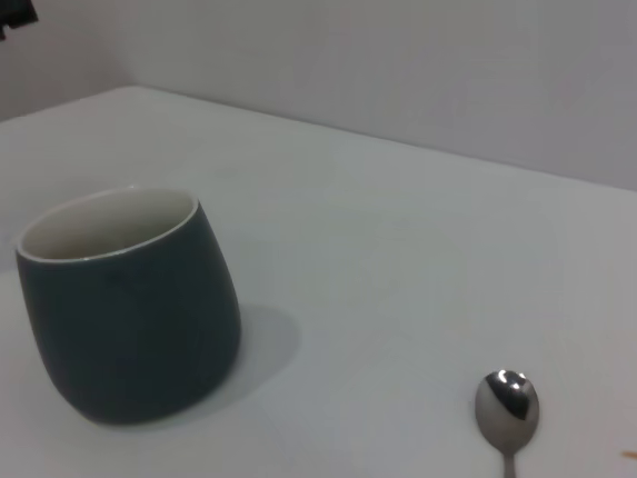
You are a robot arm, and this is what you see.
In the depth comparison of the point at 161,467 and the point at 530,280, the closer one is the point at 161,467.
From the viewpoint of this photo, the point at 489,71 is 19.1 inches away.
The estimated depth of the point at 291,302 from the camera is 15.2 inches.
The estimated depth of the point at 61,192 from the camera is 23.6 inches.
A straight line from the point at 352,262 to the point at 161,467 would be 7.0 inches long.
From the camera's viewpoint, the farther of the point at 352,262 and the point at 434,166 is the point at 434,166.
